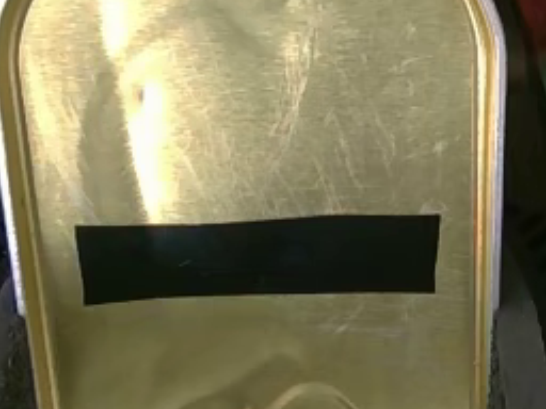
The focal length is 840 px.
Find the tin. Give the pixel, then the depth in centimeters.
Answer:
[259, 143], 9.2 centimeters

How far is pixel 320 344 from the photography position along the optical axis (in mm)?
96

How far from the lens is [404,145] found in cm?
9.1

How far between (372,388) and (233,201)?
0.027 m

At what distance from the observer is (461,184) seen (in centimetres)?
9.1

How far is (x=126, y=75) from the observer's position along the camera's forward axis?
91 mm

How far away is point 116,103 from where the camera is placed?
0.091 metres

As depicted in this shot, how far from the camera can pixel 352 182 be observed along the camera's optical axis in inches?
3.62

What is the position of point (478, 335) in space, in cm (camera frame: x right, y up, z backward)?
(2.3, -1.5, -9.4)

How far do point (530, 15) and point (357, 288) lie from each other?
15.6 cm

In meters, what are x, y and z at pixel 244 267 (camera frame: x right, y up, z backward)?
(-0.003, -0.007, -0.094)

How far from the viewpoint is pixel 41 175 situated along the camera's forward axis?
0.306ft

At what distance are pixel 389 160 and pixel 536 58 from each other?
0.141 m

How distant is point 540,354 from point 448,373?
0.048ft

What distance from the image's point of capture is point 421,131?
0.090m
